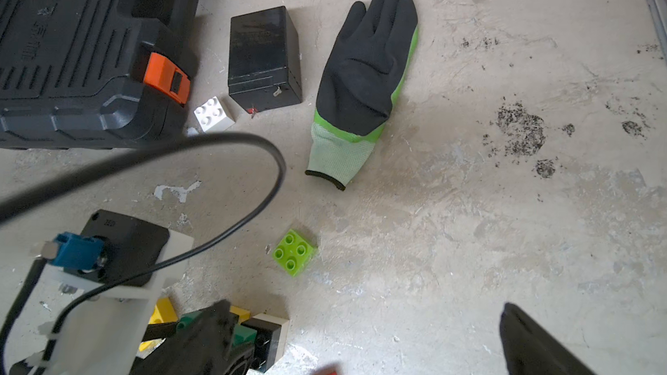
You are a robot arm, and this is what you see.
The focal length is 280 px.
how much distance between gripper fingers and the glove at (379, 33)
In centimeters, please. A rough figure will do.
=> 30 cm
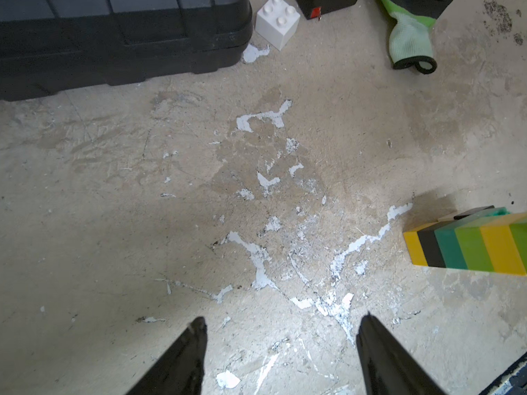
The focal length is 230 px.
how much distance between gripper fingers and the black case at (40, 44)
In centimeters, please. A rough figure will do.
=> 20 cm
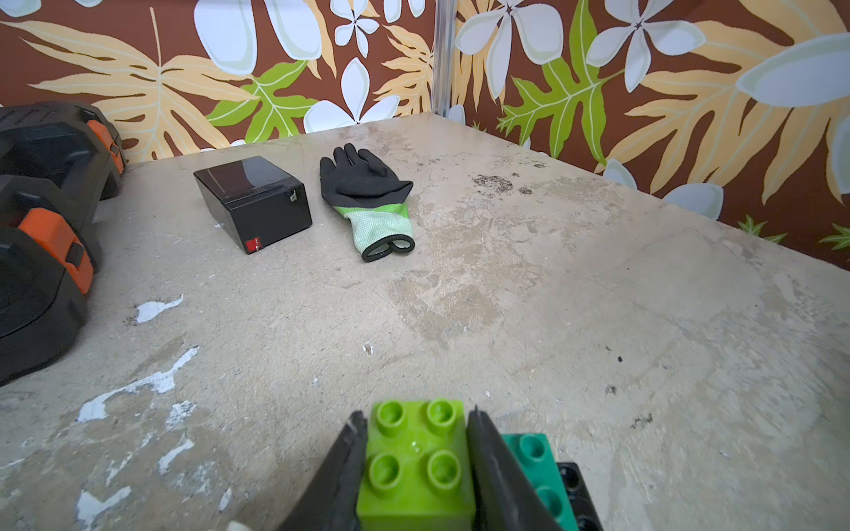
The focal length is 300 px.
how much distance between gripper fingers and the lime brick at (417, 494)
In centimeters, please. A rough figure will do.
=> 2 cm
